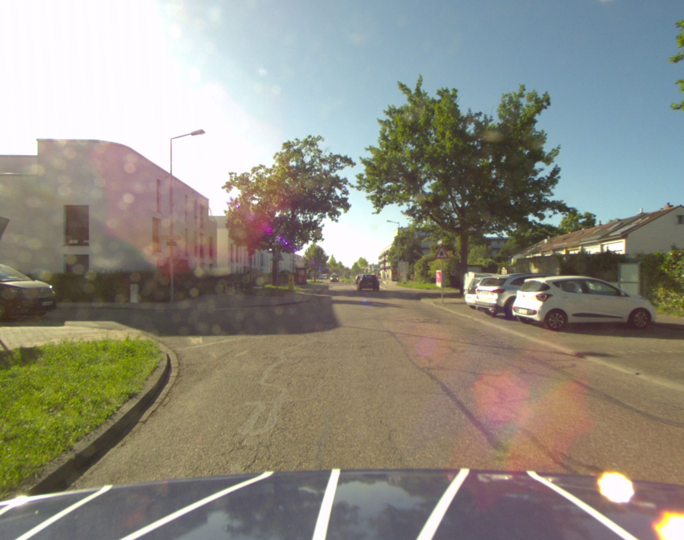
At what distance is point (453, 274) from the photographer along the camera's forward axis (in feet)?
118

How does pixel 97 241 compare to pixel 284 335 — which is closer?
pixel 284 335

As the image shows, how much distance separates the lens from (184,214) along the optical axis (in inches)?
1254

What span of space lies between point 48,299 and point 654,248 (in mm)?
48847

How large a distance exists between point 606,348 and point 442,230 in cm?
1467

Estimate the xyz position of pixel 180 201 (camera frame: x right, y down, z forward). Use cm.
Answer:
(-1325, -557, 3106)

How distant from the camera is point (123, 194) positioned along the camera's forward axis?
74.0 ft

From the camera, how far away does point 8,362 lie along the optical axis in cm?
654

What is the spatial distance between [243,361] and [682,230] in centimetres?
4771

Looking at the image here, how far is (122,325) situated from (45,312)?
2716 mm

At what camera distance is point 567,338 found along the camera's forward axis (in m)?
11.2

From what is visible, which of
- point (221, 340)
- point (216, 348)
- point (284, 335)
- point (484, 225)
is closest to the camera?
point (216, 348)

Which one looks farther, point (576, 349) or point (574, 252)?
point (574, 252)

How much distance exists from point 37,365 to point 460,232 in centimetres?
2160

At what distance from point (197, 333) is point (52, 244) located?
16.9 m

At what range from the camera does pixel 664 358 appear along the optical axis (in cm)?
860

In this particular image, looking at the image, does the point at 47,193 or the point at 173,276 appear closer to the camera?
the point at 173,276

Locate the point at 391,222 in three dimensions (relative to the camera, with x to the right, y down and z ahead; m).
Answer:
(6.57, -6.42, 51.80)

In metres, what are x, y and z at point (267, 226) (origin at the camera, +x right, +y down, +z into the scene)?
(-5.21, -3.01, 26.47)

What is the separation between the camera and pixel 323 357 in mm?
7430

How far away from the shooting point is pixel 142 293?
18.6m

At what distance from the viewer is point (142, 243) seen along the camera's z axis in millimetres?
24491

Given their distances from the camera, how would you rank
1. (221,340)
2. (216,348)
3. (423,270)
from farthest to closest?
1. (423,270)
2. (221,340)
3. (216,348)
